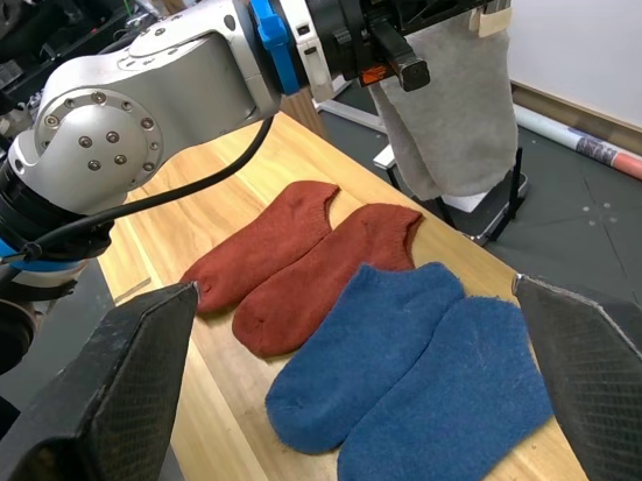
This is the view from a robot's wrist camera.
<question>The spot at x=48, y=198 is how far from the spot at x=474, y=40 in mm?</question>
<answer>254</answer>
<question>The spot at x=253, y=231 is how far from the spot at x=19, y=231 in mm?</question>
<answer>253</answer>
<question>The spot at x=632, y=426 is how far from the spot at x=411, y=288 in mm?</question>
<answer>289</answer>
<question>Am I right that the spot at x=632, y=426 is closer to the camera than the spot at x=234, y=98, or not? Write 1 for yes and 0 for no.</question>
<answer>1</answer>
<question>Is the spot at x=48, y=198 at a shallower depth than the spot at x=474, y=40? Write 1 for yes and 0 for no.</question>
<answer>1</answer>
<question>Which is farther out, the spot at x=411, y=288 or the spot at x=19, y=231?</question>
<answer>spot at x=411, y=288</answer>
